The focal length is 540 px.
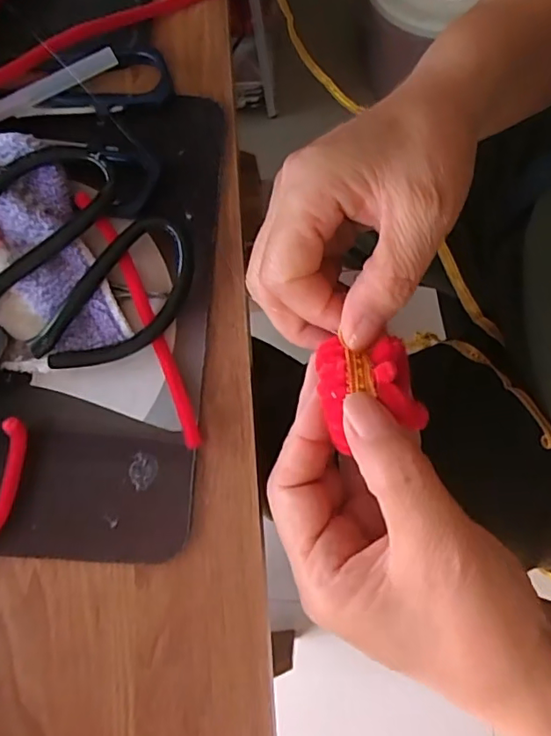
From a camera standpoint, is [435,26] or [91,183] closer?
[91,183]

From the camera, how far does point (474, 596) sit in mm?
175

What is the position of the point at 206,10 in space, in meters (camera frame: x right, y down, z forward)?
(-0.042, -0.219, 0.303)

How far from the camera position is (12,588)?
28.3 centimetres

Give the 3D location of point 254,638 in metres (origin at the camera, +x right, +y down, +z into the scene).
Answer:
(-0.009, 0.123, 0.275)

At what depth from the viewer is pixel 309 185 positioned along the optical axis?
18.3cm

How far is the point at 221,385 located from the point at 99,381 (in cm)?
6.2

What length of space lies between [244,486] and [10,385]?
0.13 metres

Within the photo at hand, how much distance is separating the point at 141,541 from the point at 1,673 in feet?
0.28

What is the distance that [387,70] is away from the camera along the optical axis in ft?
3.25

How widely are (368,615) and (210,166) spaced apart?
22.8 cm

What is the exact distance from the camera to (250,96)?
977 mm

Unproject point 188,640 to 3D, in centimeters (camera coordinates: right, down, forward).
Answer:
(-4.0, 12.4, 27.8)

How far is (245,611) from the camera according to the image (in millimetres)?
276

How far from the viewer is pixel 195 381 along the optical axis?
28.1 cm

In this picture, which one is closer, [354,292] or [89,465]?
[354,292]

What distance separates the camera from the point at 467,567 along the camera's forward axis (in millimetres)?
176

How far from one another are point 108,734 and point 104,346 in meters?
0.17

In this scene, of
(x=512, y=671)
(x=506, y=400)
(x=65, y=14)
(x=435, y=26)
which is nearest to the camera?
(x=512, y=671)

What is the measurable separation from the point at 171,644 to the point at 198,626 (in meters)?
0.01

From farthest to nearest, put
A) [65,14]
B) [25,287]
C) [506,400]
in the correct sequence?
1. [506,400]
2. [65,14]
3. [25,287]

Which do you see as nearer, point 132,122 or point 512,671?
point 512,671

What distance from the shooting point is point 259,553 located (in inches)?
10.97
